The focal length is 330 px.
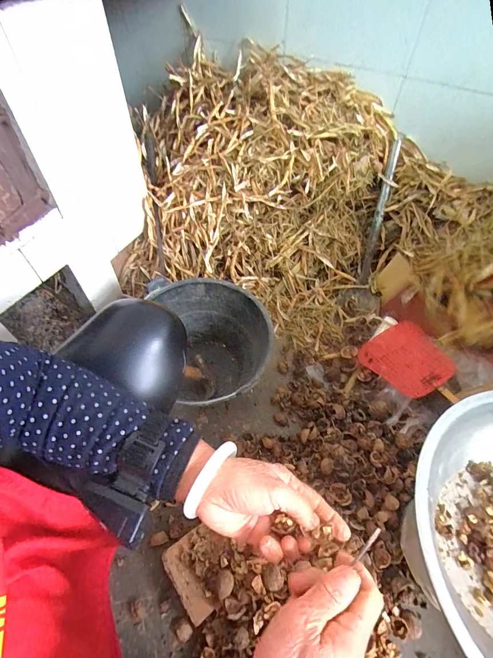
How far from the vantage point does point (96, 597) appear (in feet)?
1.261

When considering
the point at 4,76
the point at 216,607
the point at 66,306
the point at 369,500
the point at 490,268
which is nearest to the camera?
the point at 216,607

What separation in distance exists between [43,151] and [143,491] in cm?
105.6

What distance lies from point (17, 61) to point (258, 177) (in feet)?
1.757

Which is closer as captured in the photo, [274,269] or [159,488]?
[159,488]

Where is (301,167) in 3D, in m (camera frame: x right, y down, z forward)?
(0.136, -0.403, 0.813)

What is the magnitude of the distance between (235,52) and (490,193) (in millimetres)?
714

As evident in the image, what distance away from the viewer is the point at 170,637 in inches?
21.15

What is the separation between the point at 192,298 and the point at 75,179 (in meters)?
0.633

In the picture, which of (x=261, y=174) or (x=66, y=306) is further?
(x=66, y=306)

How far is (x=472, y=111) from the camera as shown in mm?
773

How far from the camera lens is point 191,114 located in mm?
879

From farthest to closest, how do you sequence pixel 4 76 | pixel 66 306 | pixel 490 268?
pixel 66 306 > pixel 490 268 > pixel 4 76

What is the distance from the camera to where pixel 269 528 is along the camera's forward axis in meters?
0.315

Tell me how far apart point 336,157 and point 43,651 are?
3.152 ft

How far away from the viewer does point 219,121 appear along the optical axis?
82.0cm

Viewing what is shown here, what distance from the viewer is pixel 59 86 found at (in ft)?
2.252

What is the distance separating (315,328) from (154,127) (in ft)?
2.351

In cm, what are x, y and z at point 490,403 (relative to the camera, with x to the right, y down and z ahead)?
(33.9, 10.4, 45.3)

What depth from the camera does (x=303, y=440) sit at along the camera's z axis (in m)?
0.675

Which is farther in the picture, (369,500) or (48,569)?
(369,500)

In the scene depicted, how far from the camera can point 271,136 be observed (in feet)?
2.621

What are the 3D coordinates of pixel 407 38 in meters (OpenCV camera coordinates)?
(0.354, -0.640, 0.718)
